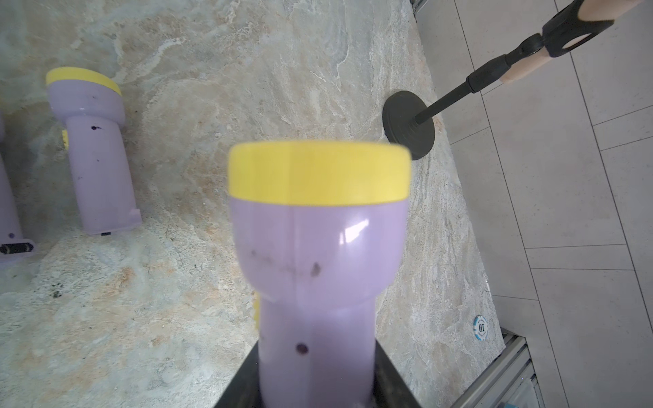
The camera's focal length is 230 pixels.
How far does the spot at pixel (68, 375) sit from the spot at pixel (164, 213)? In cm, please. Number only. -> 14
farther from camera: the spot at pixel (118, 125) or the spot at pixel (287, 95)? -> spot at pixel (287, 95)
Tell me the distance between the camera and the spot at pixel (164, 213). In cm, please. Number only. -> 23
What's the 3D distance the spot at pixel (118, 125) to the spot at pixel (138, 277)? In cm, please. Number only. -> 13
